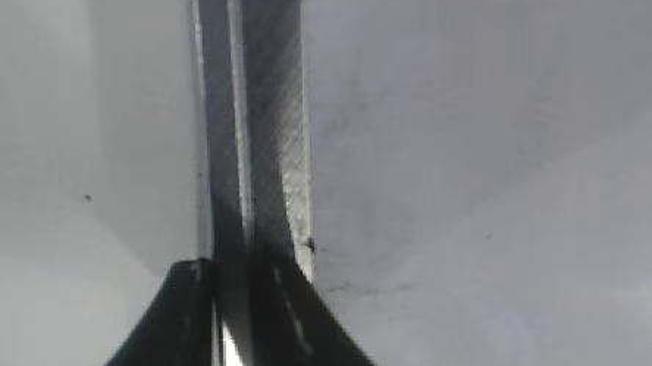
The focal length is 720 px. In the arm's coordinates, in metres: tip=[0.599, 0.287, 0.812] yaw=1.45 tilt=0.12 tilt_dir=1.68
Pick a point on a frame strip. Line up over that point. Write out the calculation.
Frame strip: pixel (260, 88)
Going straight down, the gripper lands at: (236, 319)
Offset right in the image ≈ 0.003 m
Offset up in the image ≈ 0.041 m
Image right, in the arm's axes = (cos(yaw), sin(yaw)) = (cos(1.45), sin(1.45)) = (0.121, 0.993)
Image up, in the arm's axes = (-sin(yaw), cos(yaw)) = (-0.993, 0.121)
Move = offset right × image right + offset up × image up = 0.003 × (0.121, 0.993) + 0.041 × (-0.993, 0.121) = (-0.040, 0.008) m
New position = tip + move = (0.599, 0.287) + (-0.040, 0.008) = (0.559, 0.295) m
Distance to move = √((-0.040)² + 0.008²) = 0.041 m
Lined up before moving (within 0.02 m)? 0.041 ≥ 0.02, so no
